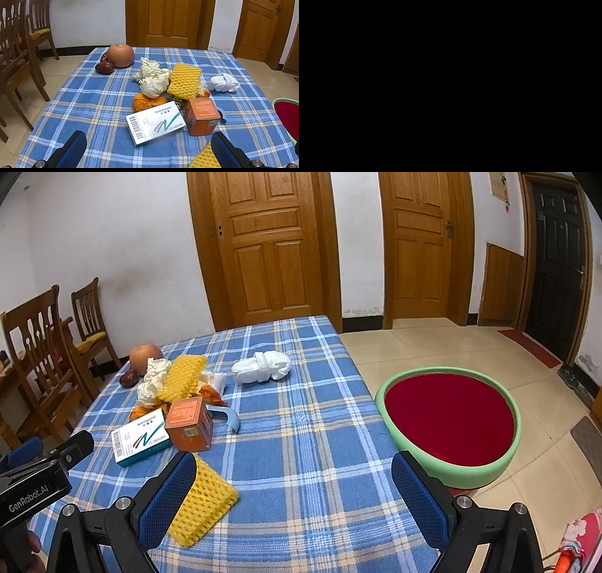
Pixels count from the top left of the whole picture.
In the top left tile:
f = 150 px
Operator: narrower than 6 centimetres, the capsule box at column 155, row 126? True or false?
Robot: True
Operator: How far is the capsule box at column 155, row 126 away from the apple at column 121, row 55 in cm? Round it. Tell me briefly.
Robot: Straight line: 23 centimetres.
